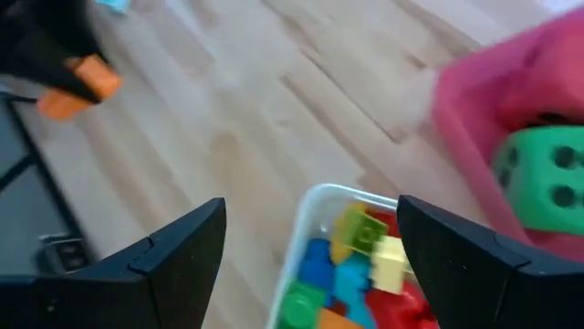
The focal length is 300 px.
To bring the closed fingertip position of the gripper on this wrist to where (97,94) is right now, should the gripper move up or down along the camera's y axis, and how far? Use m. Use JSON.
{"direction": "up", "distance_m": 0.078}

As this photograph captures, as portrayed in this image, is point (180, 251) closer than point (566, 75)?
Yes

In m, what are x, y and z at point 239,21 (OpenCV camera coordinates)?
(-0.068, -0.189, 0.396)

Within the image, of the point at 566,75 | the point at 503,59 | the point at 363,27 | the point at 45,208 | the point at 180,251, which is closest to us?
the point at 180,251

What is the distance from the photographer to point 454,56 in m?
0.329

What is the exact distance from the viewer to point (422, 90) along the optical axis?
0.328 metres

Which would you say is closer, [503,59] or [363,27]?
[503,59]

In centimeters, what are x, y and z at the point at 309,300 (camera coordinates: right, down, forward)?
(1.7, 11.7, 25.4)

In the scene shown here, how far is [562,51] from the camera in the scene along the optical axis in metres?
0.232

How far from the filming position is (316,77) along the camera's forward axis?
35.8 cm

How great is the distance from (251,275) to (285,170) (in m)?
0.122

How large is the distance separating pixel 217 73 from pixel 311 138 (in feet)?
0.505

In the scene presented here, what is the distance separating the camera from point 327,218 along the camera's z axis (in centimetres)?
32.3

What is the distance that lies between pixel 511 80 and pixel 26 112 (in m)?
0.641

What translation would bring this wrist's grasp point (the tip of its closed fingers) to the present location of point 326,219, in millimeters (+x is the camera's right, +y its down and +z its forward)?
(28, 43, 213)

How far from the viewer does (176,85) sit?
1.298 ft

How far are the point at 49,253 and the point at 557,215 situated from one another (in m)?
0.475

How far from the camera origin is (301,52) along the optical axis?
368 millimetres

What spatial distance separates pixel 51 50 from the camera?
22.0cm

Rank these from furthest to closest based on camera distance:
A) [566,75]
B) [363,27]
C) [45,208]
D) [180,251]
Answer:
[45,208] → [363,27] → [566,75] → [180,251]

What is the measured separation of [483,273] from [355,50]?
1.083 ft

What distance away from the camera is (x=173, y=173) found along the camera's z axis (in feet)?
1.217

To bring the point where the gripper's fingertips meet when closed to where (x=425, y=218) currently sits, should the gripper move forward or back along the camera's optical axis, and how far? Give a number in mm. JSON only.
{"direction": "back", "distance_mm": 22}

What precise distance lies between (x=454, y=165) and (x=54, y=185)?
50.4 cm

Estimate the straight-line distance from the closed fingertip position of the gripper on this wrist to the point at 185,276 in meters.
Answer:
0.052

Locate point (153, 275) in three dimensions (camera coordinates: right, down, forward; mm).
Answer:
(-27, 22, 59)
